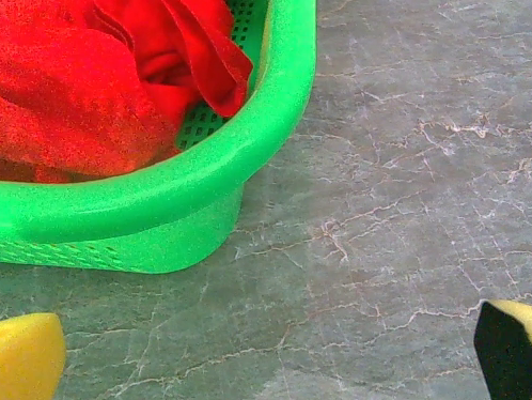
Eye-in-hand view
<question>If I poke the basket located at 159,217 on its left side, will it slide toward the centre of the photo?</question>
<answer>yes</answer>
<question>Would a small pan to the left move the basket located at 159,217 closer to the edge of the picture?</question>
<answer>no</answer>
